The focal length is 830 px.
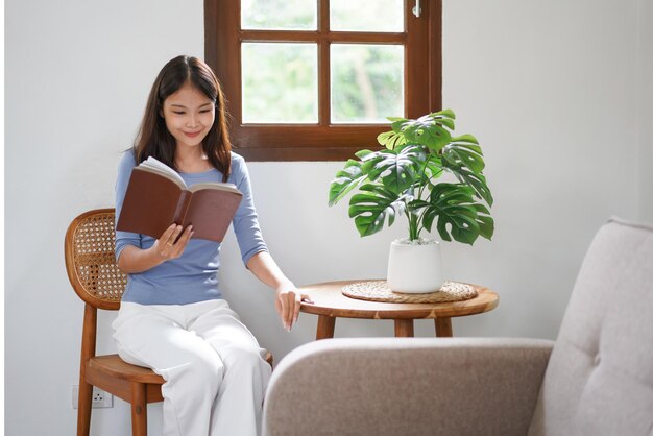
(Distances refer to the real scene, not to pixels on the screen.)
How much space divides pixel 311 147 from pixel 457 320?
702mm

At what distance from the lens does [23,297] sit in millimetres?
2395

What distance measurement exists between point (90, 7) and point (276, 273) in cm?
96

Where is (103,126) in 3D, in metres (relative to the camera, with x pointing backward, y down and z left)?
(-2.39, -0.26, 0.64)

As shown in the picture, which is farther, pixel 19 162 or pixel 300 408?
pixel 19 162

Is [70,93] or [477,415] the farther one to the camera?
[70,93]

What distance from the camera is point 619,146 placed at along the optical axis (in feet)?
8.54

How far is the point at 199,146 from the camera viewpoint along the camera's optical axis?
227 centimetres

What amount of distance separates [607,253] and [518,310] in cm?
122

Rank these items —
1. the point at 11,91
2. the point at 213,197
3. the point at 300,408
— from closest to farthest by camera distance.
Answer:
the point at 300,408
the point at 213,197
the point at 11,91

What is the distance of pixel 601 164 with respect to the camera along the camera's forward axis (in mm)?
2598

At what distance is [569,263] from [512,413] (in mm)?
1231

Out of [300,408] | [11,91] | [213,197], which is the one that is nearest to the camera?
[300,408]

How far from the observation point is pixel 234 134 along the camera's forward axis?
8.16 ft

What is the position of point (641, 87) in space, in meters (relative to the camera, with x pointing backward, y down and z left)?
(-2.59, -0.41, -0.99)

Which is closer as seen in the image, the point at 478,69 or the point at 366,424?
the point at 366,424

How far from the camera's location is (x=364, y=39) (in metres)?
2.53

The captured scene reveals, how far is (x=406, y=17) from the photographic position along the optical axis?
254cm

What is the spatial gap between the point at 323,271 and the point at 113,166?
0.70m

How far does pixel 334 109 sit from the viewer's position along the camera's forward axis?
8.38 ft

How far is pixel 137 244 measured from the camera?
213cm

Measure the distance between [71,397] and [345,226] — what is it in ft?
3.14

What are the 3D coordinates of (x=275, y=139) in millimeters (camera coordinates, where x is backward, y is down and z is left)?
(-2502, -238, 153)
